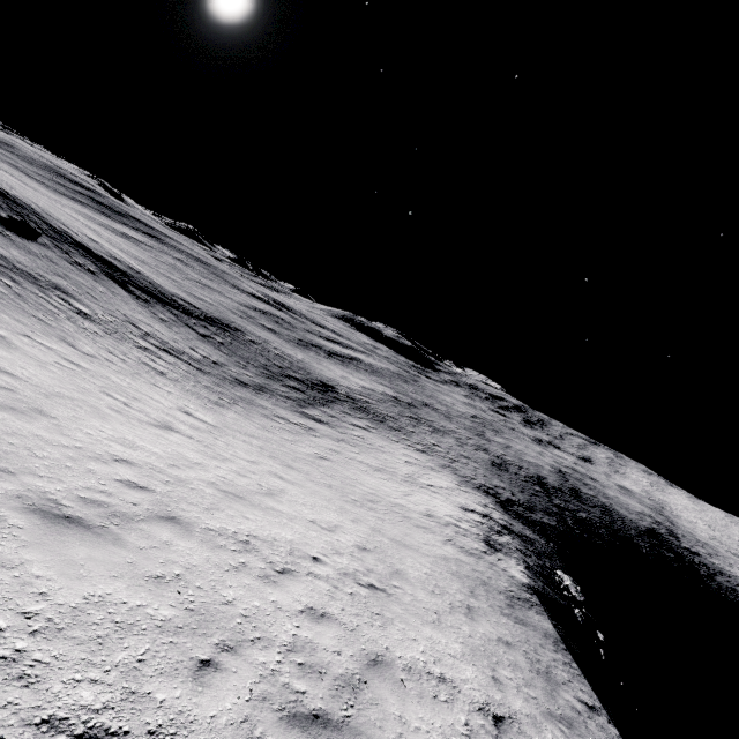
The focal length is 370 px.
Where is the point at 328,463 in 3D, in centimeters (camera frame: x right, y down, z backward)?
(-216, 497, -1950)

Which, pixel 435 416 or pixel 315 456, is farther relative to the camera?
pixel 435 416

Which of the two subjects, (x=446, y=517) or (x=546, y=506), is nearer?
(x=446, y=517)

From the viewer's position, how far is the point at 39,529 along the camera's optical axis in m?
4.60

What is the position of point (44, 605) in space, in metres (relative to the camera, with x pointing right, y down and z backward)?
(-3.22, 2.34, -3.66)

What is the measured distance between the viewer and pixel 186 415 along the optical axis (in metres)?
14.6

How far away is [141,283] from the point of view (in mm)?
35594

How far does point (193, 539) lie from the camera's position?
6230 millimetres

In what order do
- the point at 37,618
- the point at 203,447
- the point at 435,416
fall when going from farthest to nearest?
the point at 435,416 > the point at 203,447 > the point at 37,618

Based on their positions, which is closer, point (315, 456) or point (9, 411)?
point (9, 411)

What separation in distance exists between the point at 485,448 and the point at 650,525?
28691mm

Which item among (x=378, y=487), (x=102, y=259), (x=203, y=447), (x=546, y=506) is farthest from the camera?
(x=546, y=506)

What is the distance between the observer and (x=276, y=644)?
4879 mm

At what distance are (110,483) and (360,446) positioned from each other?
21.8 meters

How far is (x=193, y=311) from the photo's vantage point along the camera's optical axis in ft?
128

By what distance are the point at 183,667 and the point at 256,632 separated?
4.09 feet

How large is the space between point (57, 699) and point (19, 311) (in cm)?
1695

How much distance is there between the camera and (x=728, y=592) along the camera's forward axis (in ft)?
150

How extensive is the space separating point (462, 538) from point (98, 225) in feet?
238

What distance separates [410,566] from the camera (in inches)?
417

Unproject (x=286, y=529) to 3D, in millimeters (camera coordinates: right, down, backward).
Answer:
(-1971, 3818, -8820)

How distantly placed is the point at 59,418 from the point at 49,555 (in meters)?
5.09

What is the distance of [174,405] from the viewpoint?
1494cm
